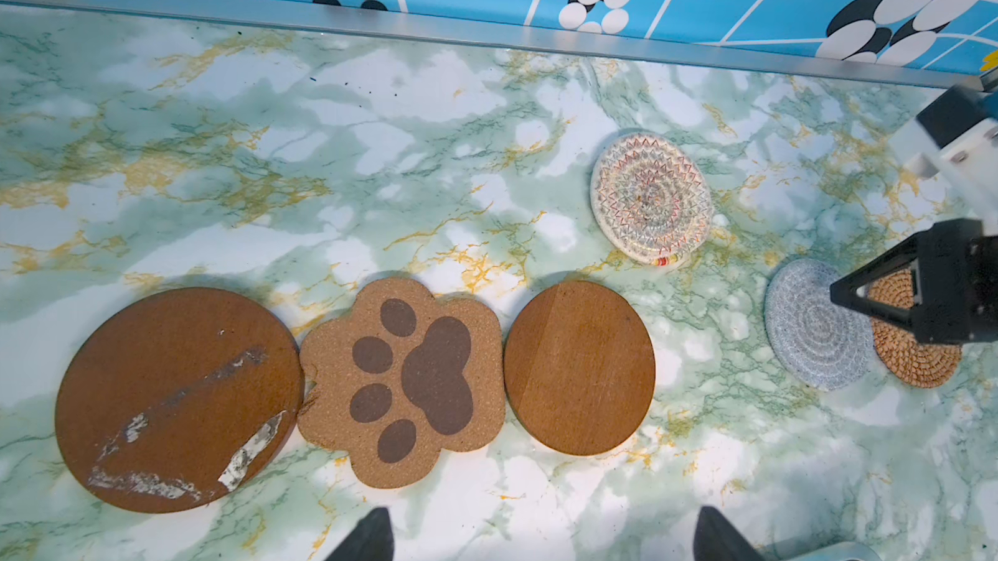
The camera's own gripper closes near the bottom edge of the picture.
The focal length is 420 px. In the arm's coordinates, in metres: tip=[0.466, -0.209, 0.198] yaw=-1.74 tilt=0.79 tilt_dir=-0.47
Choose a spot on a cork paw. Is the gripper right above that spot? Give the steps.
Cork paw: at (401, 364)
Where the gripper would land: (453, 460)
Error right in the image ~ -0.036 m
Error up in the image ~ 0.055 m
Image right, in the arm's axes = (cos(yaw), sin(yaw)) = (cos(-1.74), sin(-1.74)) = (-0.168, -0.986)
Image up, in the arm's axes = (-sin(yaw), cos(yaw)) = (0.986, -0.168)
Move = error right * image right + error up * image up = -0.036 * (-0.168, -0.986) + 0.055 * (0.986, -0.168) = (0.060, 0.026) m
New position = tip + move = (0.466, -0.209) + (0.060, 0.026) = (0.526, -0.183) m
Length of the move = sqrt(0.060**2 + 0.026**2) = 0.065 m
Lined up (within 0.02 m)? 0.065 >= 0.02, so no
